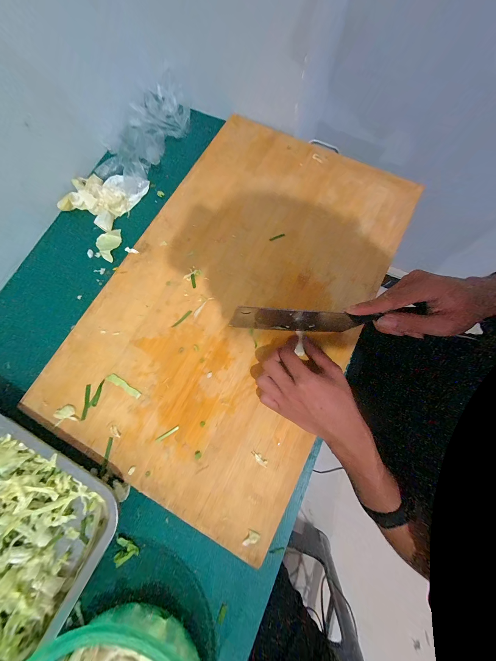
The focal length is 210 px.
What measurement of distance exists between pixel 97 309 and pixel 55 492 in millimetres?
263

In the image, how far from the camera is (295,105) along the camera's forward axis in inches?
23.53

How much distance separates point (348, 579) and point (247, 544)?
2.930 ft

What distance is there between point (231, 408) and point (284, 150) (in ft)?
1.60

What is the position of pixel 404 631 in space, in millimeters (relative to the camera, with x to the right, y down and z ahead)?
(541, 1040, 740)

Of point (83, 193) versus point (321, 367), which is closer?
point (321, 367)

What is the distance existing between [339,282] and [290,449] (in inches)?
10.68

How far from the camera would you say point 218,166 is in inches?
16.54

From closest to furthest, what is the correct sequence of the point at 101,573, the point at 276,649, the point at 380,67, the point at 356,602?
the point at 101,573 → the point at 276,649 → the point at 380,67 → the point at 356,602

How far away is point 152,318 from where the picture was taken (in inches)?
13.63

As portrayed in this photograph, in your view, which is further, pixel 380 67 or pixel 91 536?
pixel 380 67

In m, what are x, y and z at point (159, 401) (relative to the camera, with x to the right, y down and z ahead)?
(-0.132, 0.105, 0.319)

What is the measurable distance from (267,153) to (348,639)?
1.15 m

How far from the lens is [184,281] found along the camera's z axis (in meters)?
0.36

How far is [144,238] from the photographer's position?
379 mm

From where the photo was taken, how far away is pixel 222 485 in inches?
11.47

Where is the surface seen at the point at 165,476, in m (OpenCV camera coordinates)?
(-0.114, 0.202, 0.296)

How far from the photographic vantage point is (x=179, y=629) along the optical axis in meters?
0.26

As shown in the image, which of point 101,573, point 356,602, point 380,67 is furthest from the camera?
point 356,602

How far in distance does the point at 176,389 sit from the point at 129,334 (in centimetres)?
11.7

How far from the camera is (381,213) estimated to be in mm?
384

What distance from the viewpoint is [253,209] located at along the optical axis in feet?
1.28

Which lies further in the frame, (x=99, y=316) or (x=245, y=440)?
(x=99, y=316)
